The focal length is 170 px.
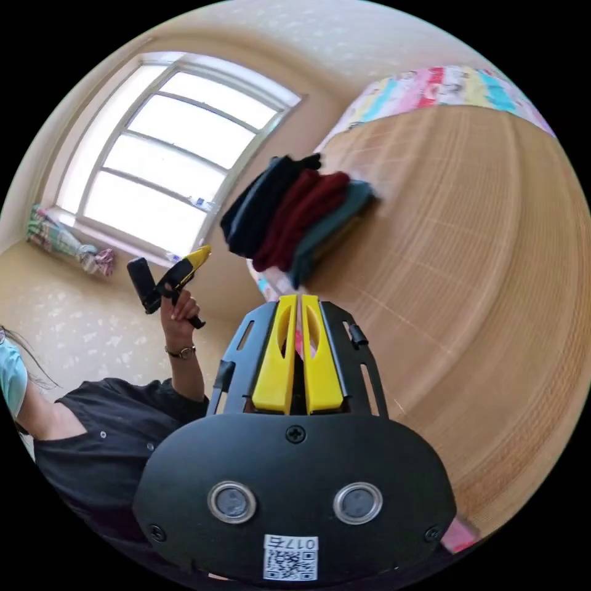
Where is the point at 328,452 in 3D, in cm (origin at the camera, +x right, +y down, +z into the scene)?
(0.9, 4.4, 3.9)

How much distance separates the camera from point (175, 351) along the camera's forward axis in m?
0.315

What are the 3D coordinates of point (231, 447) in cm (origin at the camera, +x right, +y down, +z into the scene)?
(-2.0, 4.4, 4.0)

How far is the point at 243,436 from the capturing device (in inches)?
1.68

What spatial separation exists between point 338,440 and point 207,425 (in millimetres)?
42

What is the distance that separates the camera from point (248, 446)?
0.040 metres

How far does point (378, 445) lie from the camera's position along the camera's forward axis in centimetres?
3.9

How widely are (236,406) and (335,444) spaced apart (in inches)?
1.51

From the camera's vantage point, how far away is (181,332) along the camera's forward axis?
0.314 metres

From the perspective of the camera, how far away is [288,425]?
47mm

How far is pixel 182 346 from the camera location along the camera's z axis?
32.1 cm

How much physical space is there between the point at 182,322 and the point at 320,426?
36.1cm

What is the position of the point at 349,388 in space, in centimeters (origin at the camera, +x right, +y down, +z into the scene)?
(2.1, 3.5, 6.4)

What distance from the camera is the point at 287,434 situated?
0.045 meters

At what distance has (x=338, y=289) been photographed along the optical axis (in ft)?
1.020
